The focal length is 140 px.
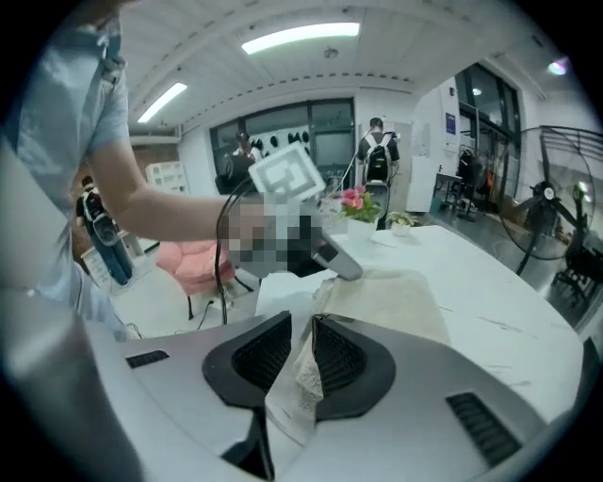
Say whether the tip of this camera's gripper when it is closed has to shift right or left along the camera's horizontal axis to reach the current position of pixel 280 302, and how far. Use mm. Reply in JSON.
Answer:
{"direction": "left", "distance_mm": 31}

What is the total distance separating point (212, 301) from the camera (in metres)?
1.13

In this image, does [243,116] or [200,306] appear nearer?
[200,306]

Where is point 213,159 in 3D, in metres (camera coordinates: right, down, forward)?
(-2.386, -2.268, 3.131)

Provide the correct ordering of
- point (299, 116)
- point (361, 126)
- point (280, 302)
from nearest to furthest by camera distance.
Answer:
point (280, 302)
point (361, 126)
point (299, 116)

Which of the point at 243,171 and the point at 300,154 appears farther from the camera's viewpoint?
the point at 243,171

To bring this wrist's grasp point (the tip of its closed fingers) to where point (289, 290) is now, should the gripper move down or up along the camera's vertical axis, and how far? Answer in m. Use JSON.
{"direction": "down", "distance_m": 0.035}

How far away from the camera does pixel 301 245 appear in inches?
6.60

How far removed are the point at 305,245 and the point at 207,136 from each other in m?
4.55

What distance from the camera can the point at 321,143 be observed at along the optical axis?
2.71 metres

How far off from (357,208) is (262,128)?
3718 mm

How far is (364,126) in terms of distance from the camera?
1871 mm

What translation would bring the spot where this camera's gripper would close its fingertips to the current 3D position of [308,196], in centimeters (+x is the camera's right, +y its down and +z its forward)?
(1.3, -10.2, 3.7)

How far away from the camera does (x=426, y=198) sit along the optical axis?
6.793 ft

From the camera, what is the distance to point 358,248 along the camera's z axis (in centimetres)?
37.7

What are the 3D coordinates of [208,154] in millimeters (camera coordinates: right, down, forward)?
(-2423, -2310, 2942)

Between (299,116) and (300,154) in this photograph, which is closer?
(300,154)

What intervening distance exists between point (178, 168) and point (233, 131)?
1.78 metres

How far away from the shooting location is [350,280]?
7.17 inches

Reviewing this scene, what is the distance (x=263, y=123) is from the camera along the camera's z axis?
2.69 meters

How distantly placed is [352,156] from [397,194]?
4.129 feet

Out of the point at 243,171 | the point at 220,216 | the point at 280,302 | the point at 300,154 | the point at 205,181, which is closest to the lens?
the point at 300,154

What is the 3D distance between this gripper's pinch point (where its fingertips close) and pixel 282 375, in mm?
110

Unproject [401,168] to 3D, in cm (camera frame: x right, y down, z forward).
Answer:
(172.8, -132.1, 200.7)

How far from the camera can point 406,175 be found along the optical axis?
2043 mm

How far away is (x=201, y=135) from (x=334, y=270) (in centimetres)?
450.6

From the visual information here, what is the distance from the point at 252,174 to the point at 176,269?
1.18 m
